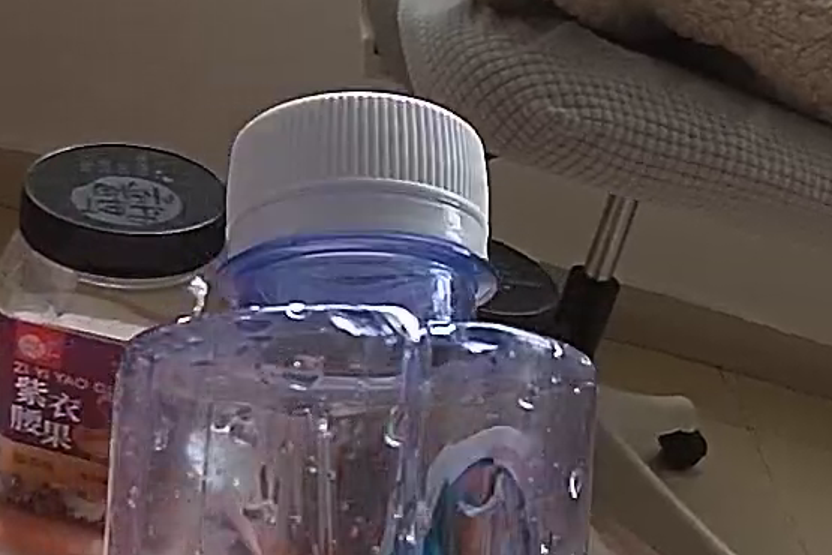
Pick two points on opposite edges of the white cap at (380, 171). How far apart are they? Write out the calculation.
True size ≈ 3.3 cm
Edges: (230, 169), (487, 174)
Apparent size = √((487 - 230)² + (174 - 169)²) = 257 px
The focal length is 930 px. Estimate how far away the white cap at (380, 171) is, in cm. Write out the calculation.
Depth = focal length × true size / apparent size = 930 × 3.3 / 257 = 11.9 cm
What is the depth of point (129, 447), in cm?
10.3
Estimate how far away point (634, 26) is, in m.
0.492
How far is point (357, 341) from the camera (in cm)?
9.8
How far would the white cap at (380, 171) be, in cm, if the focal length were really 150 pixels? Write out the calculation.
Depth = focal length × true size / apparent size = 150 × 3.3 / 257 = 1.9 cm
